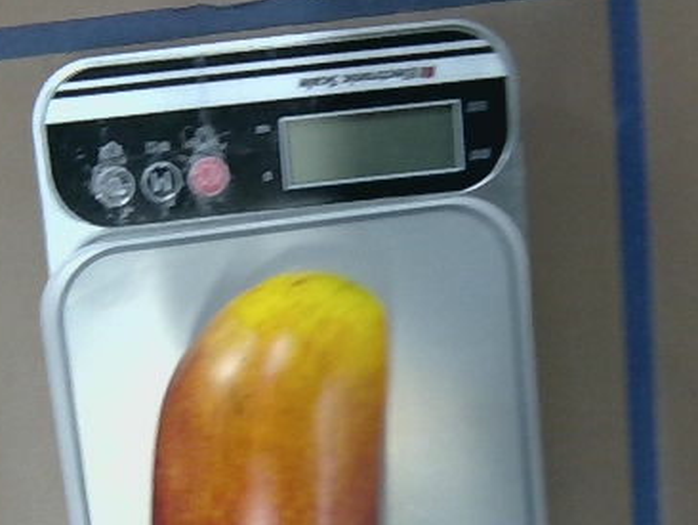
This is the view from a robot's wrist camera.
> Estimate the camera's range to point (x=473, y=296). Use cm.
Depth: 27.4 centimeters.
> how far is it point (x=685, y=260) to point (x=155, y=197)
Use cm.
Roughly 17.6 centimeters.
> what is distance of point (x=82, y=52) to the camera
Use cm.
Point (x=82, y=52) sits about 28.9 centimeters away.
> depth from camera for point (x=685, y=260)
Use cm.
It's roughly 30.1 centimeters from the lens.
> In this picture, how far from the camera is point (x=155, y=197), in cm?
About 27.2 centimeters from the camera.
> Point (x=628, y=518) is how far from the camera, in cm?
Roughly 31.1 centimeters.
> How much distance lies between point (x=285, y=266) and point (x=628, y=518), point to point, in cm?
Estimated: 15.3 centimeters.
